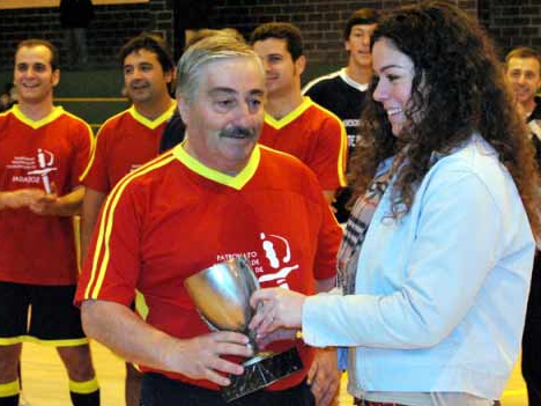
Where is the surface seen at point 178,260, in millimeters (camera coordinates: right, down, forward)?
(-221, 139, 2682)

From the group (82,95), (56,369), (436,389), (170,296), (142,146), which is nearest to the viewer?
(436,389)

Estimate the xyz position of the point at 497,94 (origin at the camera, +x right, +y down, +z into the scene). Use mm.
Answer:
(481, -230, 2351)

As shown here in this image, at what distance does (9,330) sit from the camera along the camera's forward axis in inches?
193

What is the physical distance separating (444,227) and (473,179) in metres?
0.11

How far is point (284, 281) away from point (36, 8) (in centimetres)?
1816

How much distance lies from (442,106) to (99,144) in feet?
9.53

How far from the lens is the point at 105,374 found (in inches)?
278

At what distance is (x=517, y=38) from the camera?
17.2 meters

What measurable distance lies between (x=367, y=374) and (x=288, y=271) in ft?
1.68

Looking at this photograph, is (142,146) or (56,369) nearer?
(142,146)

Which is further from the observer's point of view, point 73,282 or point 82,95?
point 82,95

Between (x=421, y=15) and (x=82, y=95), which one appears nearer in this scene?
(x=421, y=15)

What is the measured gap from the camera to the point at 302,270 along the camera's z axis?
2837 mm

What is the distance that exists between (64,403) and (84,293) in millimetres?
3900

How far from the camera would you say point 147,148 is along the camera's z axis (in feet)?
16.2

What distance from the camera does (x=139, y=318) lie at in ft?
8.58

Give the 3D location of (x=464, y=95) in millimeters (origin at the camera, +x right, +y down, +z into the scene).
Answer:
(400, -222, 2298)

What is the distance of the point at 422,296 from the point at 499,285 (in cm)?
22

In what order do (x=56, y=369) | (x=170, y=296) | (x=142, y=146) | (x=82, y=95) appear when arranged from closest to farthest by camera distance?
(x=170, y=296) → (x=142, y=146) → (x=56, y=369) → (x=82, y=95)

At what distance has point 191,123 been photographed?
109 inches

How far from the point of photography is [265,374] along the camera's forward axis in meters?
2.52

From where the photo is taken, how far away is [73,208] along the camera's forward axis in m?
4.94
